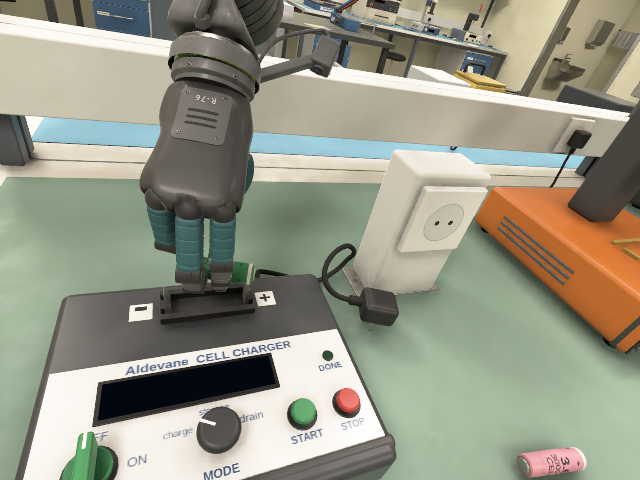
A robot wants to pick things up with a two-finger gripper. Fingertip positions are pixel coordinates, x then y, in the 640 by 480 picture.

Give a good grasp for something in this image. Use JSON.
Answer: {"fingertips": [[316, 266], [341, 285]]}

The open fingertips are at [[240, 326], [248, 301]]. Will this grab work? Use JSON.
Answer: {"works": false, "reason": "blocked"}

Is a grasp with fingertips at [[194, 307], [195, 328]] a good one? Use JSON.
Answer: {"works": true}

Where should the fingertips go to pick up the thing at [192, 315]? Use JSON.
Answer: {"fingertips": [[208, 303], [211, 328]]}

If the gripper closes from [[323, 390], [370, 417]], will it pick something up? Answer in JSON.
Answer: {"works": true}

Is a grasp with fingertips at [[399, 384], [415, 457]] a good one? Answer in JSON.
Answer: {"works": false, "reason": "misses"}

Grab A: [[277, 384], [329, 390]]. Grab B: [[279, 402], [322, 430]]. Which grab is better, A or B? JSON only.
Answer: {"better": "B", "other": "misses"}

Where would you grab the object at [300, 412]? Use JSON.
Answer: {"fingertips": [[275, 404], [327, 425]]}

